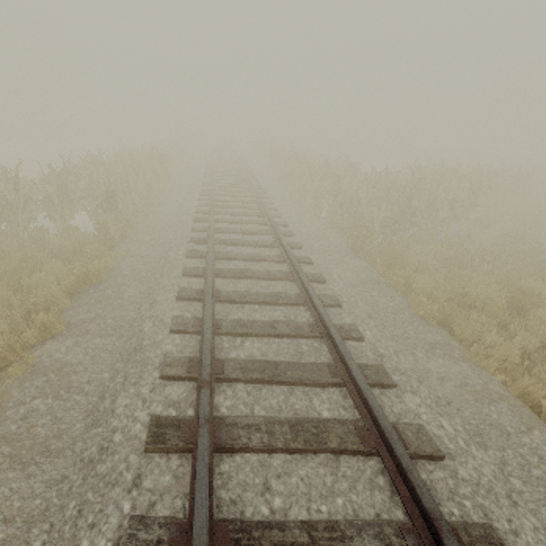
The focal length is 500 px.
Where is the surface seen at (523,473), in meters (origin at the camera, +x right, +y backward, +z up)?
(2.17, -4.40, -1.76)

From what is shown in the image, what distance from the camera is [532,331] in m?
8.32

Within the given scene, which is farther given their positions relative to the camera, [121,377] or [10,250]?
[10,250]

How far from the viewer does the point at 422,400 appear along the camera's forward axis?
520 centimetres

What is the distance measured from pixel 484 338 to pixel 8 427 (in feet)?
22.3

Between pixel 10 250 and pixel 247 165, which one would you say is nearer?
pixel 10 250

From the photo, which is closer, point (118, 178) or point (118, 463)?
point (118, 463)

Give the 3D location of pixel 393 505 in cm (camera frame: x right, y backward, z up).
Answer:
(87, -360, -172)

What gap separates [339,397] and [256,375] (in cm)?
88

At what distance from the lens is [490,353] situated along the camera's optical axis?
24.8 ft

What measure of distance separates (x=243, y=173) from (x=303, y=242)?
47.8 feet

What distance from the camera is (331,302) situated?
776cm

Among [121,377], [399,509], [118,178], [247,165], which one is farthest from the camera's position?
[247,165]

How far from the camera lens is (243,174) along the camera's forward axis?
82.4 ft

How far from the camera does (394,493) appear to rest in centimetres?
374

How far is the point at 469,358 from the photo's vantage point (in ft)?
22.9

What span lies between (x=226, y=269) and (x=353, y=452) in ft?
17.5

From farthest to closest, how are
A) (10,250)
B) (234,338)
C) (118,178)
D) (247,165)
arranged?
(247,165)
(118,178)
(10,250)
(234,338)

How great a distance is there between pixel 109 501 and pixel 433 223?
14.3m

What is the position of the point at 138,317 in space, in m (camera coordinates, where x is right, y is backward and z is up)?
(-1.90, -6.91, -0.65)

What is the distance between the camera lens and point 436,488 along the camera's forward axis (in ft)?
12.6
